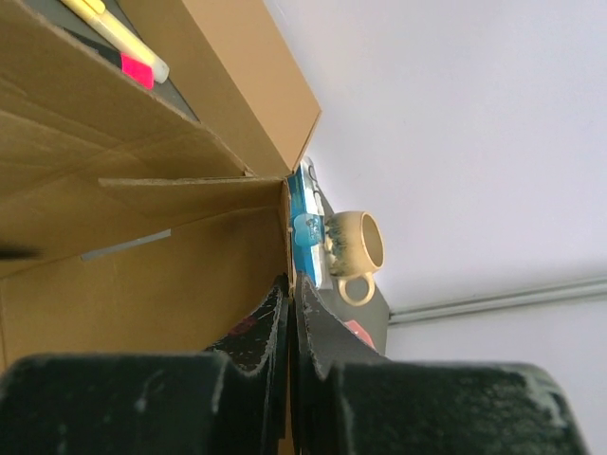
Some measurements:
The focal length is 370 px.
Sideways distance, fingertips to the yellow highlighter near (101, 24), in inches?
Seen from the wrist camera, the yellow highlighter near (101, 24) is offset from the fingertips by 6.7 inches left.
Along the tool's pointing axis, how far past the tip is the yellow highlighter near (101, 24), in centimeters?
Looking down the gripper's axis, the fingertips are behind the yellow highlighter near (101, 24) by 26.1 centimeters.
